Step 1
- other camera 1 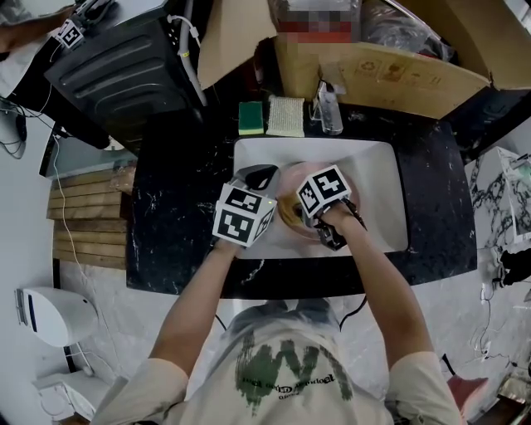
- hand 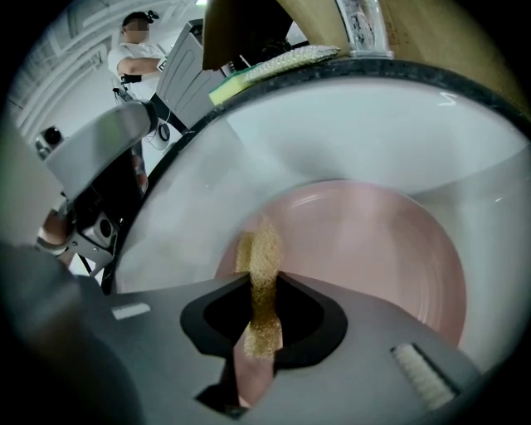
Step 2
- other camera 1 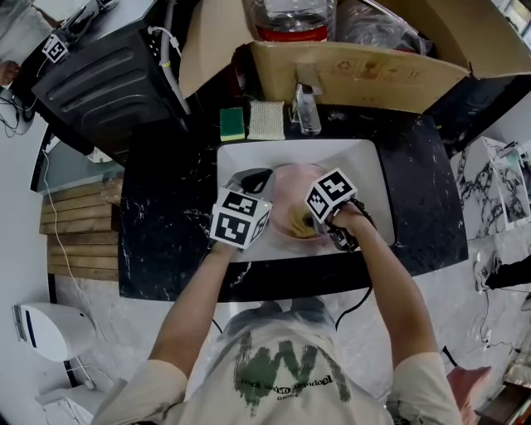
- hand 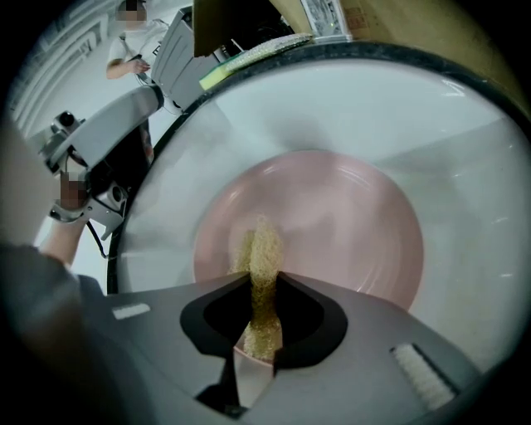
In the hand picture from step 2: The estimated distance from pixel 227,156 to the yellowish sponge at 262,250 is 7.7 in.
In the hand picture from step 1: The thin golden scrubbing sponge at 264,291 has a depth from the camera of 3.4 in.
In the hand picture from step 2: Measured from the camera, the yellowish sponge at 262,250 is 3.9 in away.
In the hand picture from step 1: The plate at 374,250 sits 4.7 in from the camera.
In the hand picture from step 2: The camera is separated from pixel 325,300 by 2.1 in.
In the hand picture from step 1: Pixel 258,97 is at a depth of 4.8 in.
